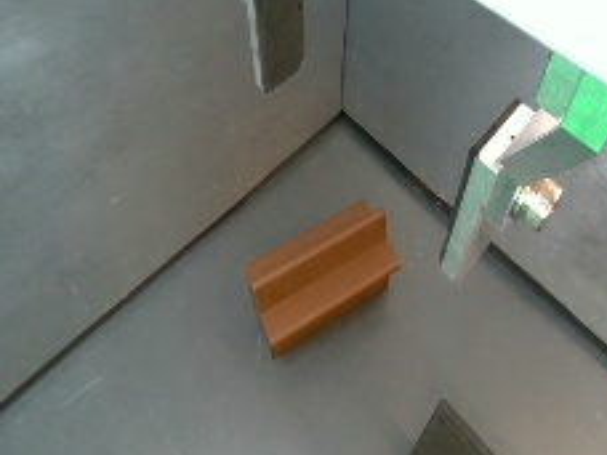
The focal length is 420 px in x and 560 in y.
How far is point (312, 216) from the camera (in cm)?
36.0
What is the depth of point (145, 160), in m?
0.317
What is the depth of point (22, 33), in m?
0.275
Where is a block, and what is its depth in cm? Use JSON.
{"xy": [310, 283], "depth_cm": 28.8}
